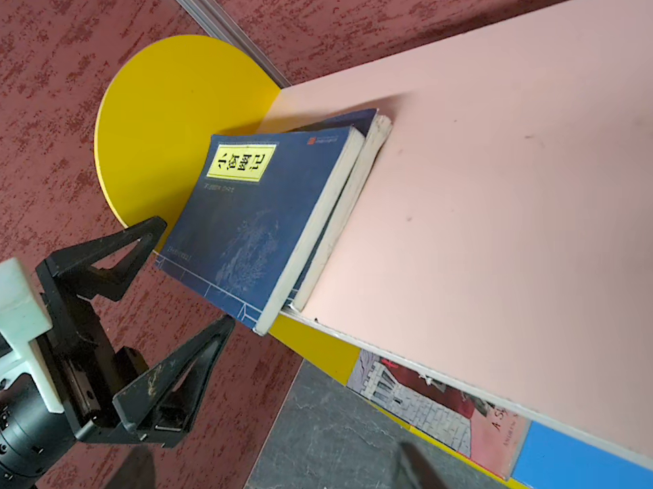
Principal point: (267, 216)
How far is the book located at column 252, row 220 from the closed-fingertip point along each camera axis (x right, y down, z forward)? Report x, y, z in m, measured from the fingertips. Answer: (-0.007, -0.046, 0.221)
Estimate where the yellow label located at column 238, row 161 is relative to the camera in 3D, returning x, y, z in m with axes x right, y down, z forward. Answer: (-0.021, -0.040, 0.377)
